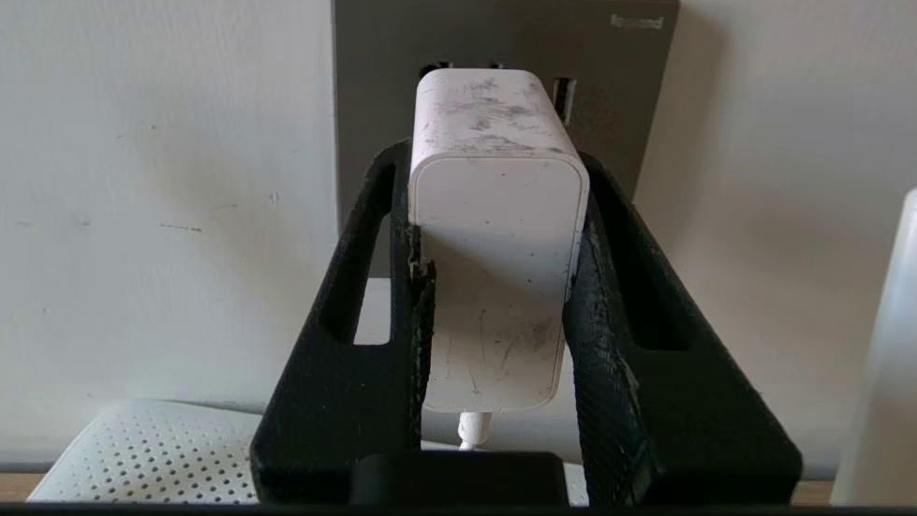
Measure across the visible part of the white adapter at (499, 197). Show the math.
Actual span: about 7.1 cm
Opposite edges: (499, 69), (499, 412)
Span in the image = 412 - 69 = 343 px
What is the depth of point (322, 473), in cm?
6.4
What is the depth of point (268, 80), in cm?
17.5
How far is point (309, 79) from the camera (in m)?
0.175
